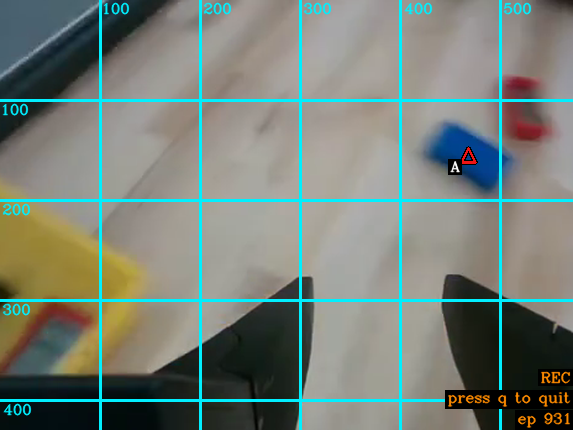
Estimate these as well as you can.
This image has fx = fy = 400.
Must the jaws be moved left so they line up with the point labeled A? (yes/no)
no
